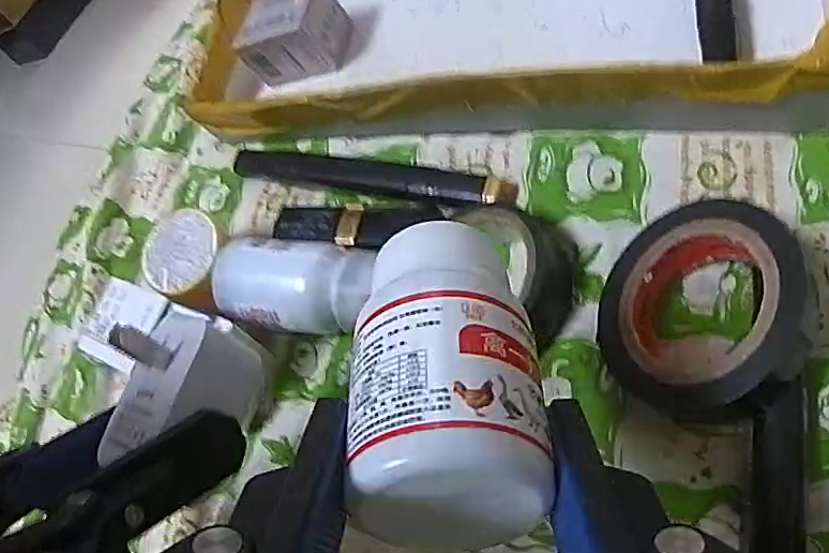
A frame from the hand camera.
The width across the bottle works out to 0.03m.
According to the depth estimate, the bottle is 0.10m from the camera.
